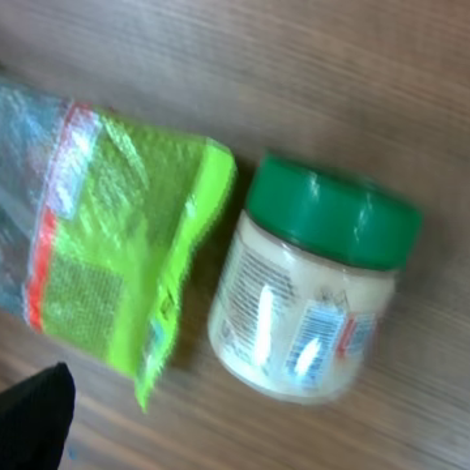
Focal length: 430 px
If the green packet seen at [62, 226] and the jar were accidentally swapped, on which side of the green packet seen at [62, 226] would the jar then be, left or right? left
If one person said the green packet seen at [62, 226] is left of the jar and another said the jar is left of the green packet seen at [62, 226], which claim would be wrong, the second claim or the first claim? the second claim
